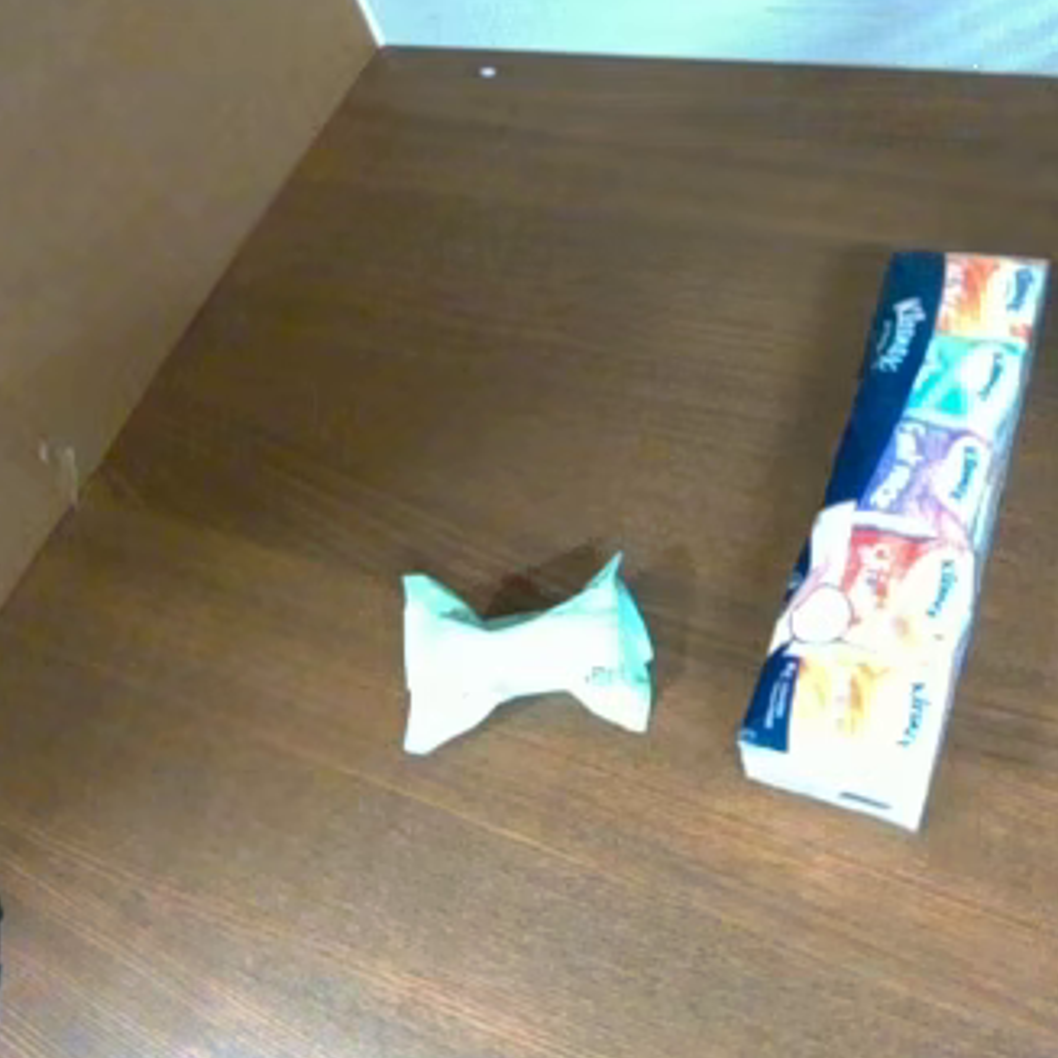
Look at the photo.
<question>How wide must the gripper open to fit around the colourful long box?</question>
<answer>Approx. 69 mm</answer>
